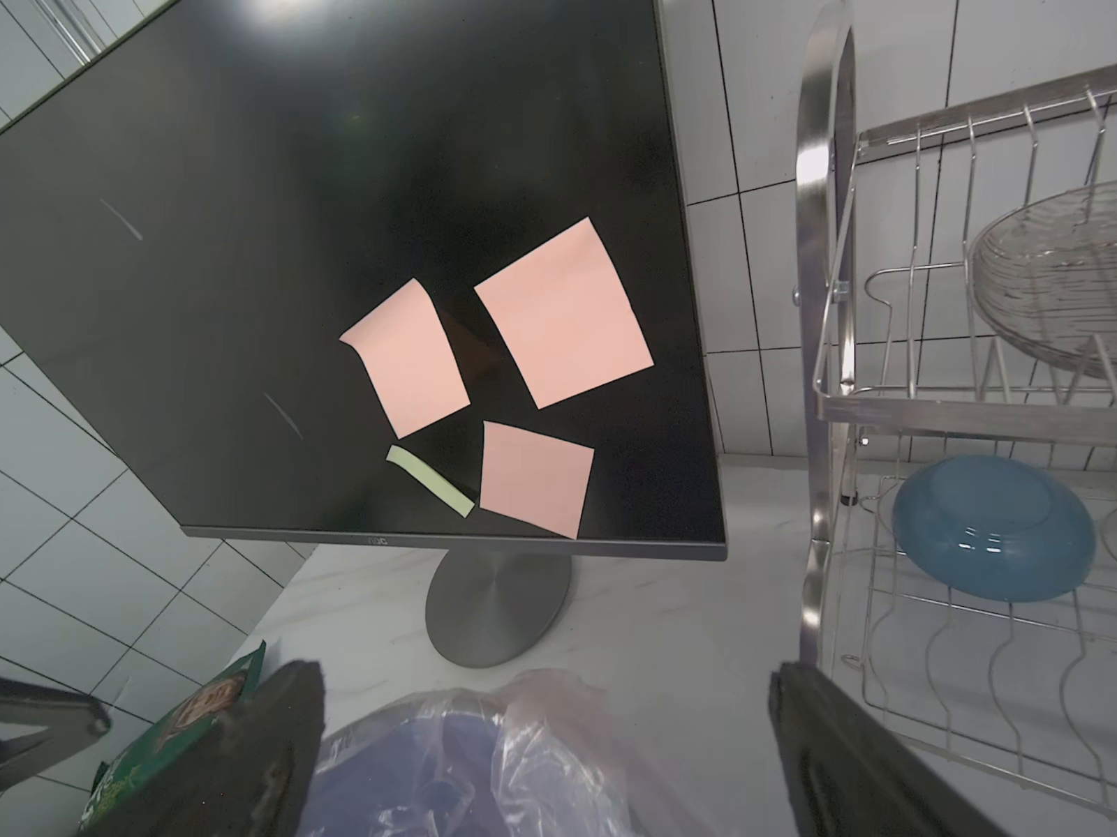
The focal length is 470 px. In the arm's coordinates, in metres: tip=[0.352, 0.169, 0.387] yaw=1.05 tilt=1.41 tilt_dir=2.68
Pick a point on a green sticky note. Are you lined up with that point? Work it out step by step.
Green sticky note: at (397, 455)
Where the gripper would land if it went straight down: below the picture
Error right in the picture ≈ -0.164 m
Error up in the picture ≈ 0.232 m
Picture right, in the arm's axes = (cos(yaw), sin(yaw)) = (cos(1.05), sin(1.05)) = (0.498, 0.867)
Picture up, in the arm's axes = (-sin(yaw), cos(yaw)) = (-0.867, 0.498)
Move = error right × picture right + error up × picture up = -0.164 × (0.498, 0.867) + 0.232 × (-0.867, 0.498) = (-0.283, -0.027) m
Target = tip + move = (0.352, 0.169) + (-0.283, -0.027) = (0.069, 0.142) m
Distance to move = √((-0.283)² + (-0.027)²) = 0.284 m
Lined up (within 0.02 m)? 0.284 ≥ 0.02, so no
